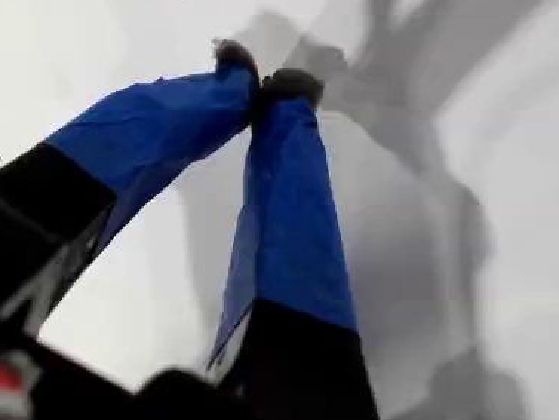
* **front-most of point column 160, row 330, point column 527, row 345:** point column 527, row 345
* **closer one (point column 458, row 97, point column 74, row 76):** point column 458, row 97
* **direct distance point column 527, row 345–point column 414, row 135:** 2.1 inches
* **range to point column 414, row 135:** 6.6 inches
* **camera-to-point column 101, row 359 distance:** 9.1 inches
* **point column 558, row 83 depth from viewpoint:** 5.9 inches
